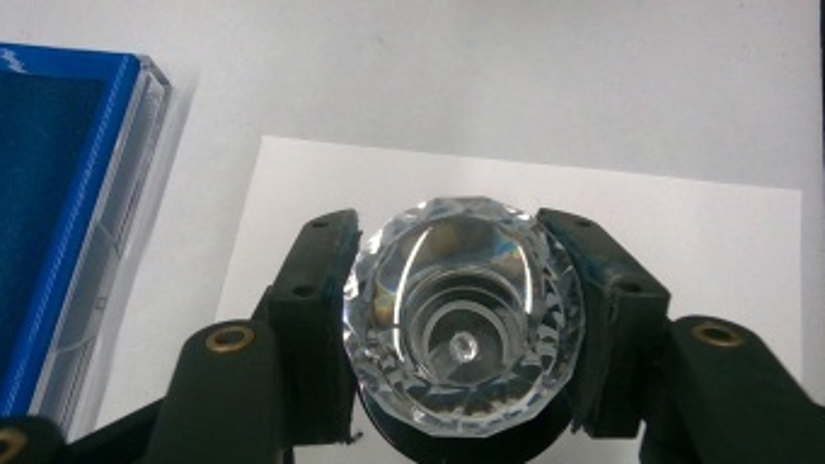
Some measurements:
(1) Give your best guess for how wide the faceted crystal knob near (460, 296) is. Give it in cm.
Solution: About 4.0 cm.
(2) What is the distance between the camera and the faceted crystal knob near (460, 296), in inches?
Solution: About 3.6 in.
